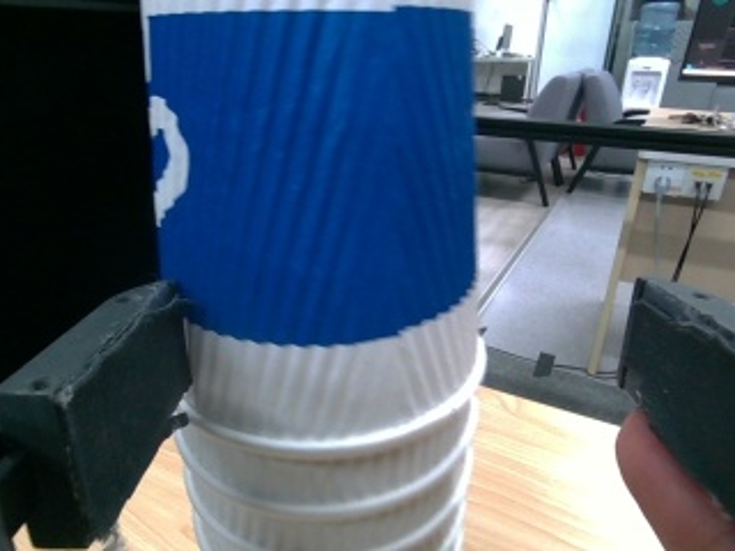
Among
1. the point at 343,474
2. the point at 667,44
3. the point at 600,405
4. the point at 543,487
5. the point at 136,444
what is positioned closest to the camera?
the point at 136,444

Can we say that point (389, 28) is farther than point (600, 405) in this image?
No

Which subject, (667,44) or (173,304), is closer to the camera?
(173,304)

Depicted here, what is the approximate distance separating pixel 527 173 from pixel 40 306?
9.168ft

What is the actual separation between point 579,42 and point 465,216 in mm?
5092

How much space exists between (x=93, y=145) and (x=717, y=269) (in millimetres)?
1532

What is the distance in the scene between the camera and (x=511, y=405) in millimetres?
453

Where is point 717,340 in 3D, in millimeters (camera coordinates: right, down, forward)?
(48, 9, 69)

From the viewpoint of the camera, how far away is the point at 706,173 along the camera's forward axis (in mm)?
1219

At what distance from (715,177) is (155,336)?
145.7 centimetres

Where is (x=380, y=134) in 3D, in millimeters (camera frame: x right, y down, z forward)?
(2, -23, 82)

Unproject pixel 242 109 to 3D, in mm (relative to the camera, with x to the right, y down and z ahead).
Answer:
(-20, -27, 81)

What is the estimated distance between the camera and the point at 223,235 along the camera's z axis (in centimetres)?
8.9

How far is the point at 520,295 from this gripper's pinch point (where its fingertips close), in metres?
2.063

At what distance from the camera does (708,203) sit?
1.252 meters

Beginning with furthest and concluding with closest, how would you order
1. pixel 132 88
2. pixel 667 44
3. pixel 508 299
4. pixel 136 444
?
pixel 667 44
pixel 508 299
pixel 132 88
pixel 136 444

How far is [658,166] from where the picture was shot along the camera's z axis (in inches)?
49.64

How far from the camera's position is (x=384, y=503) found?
0.330 feet

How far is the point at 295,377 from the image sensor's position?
0.091m

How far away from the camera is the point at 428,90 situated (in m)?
0.085

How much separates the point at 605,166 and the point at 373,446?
3.559 metres

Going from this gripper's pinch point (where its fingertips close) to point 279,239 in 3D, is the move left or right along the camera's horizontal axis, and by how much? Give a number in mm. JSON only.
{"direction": "left", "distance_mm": 23}

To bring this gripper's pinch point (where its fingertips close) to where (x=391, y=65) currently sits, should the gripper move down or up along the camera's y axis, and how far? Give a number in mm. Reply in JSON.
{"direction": "up", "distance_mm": 40}

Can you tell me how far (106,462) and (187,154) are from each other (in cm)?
5.2

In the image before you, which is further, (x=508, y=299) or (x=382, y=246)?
(x=508, y=299)

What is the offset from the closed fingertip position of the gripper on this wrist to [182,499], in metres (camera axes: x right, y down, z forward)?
(-0.141, 0.156, 0.246)

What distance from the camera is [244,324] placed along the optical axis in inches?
3.62
